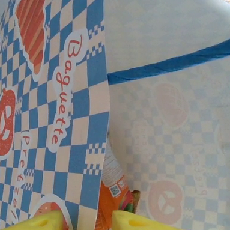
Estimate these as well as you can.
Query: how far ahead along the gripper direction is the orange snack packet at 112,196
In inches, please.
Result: 5.8
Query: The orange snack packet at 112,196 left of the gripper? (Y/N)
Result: N.
